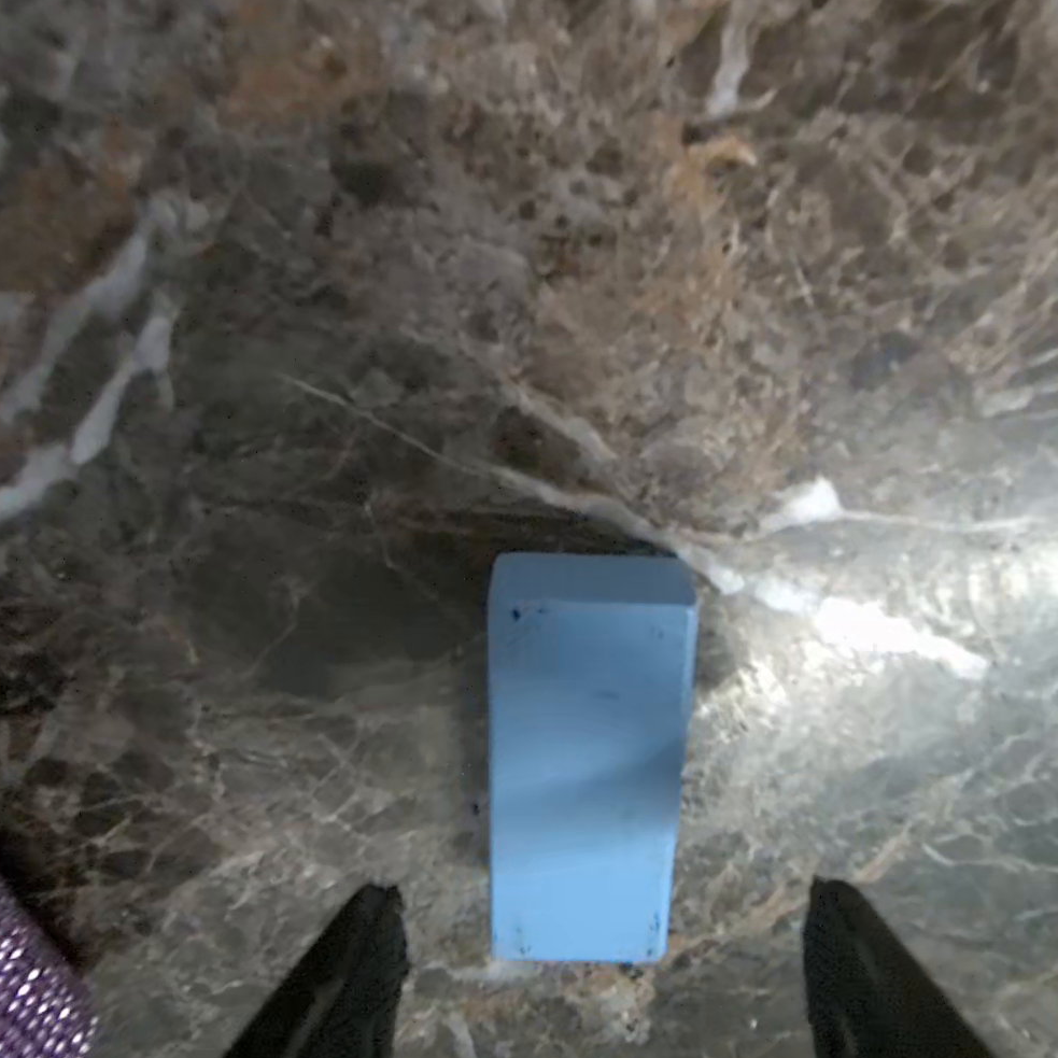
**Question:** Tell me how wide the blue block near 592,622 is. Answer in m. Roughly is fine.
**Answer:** 0.03 m.

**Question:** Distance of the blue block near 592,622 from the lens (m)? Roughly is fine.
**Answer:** 0.10 m.

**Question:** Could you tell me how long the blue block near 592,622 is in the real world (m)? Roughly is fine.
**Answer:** 0.06 m.

